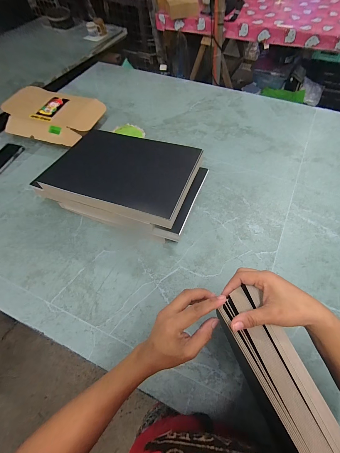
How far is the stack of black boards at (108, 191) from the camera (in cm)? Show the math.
Opposite edges: (29, 182), (184, 225)
Physical size ≈ 49.2 cm
Size in pixels = √((184 - 29)² + (225 - 182)²) = 161 px
Focal length ≈ 200 px
Distance = focal length × physical size / size in pixels = 200 × 49.2 / 161 = 61.1 cm
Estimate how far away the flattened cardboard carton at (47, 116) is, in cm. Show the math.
Opposite edges: (1, 105), (96, 124)
Physical size ≈ 39.4 cm
Size in pixels = √((96 - 1)² + (124 - 105)²) = 97 px
Distance = focal length × physical size / size in pixels = 200 × 39.4 / 97 = 81.2 cm
